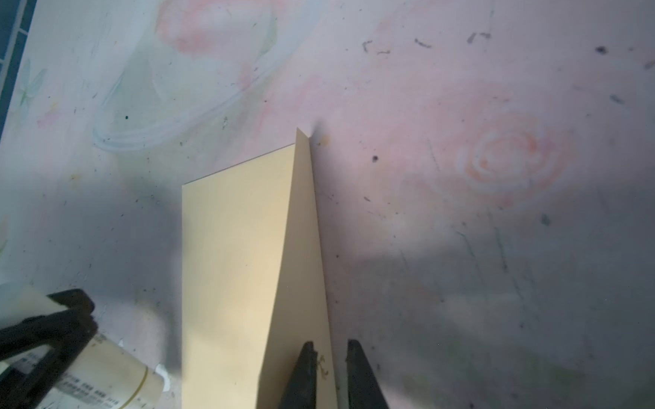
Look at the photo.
How far from the spot at (x=614, y=40) is the spot at (x=204, y=139) in centimetres? Round it. Digits only.
=> 23
Between the white glue stick seen at (x=111, y=379) and the spot at (x=614, y=40), which is nearer the lens?
=> spot at (x=614, y=40)
Judge whether the envelope seen at (x=235, y=247) lies more than 11 cm away from the camera. True or false?
=> True
Which lies at the greater depth: the spot at (x=304, y=201) or the spot at (x=162, y=210)?
=> spot at (x=162, y=210)
